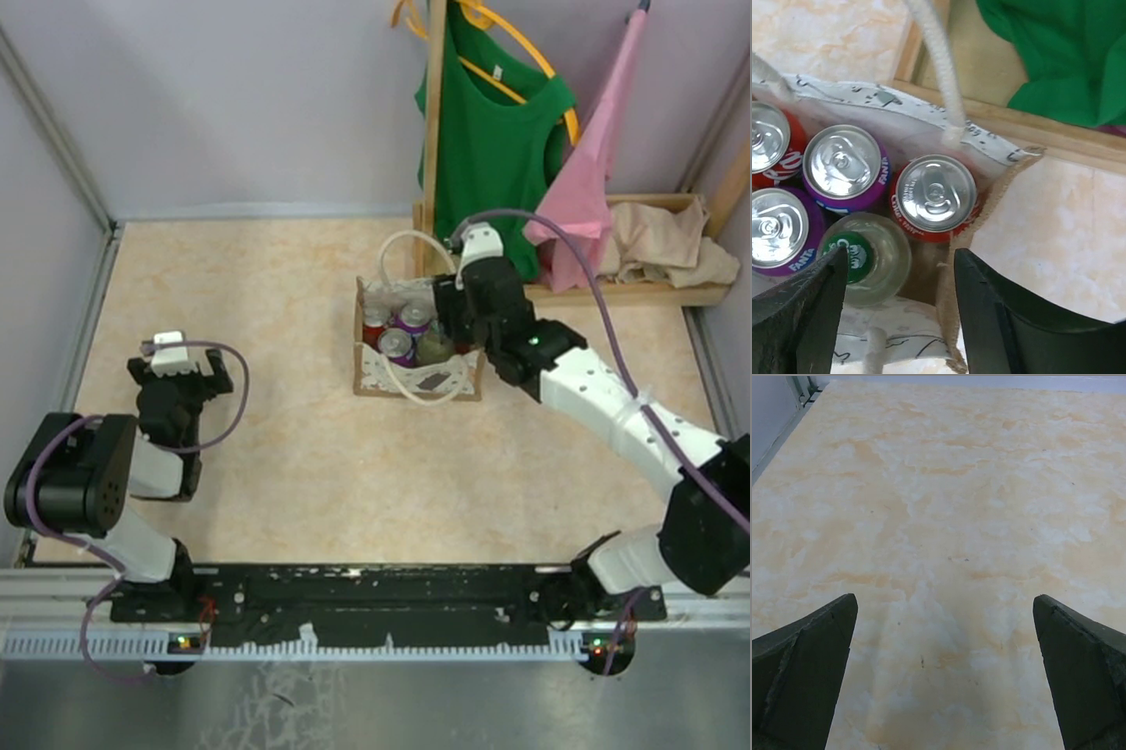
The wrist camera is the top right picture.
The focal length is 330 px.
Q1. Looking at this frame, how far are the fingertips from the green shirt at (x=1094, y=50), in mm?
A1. 261 mm

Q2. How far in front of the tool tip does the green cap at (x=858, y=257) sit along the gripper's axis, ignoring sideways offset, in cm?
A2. 0.6 cm

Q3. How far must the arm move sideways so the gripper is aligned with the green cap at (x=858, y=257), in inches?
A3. 0.8 in to the left

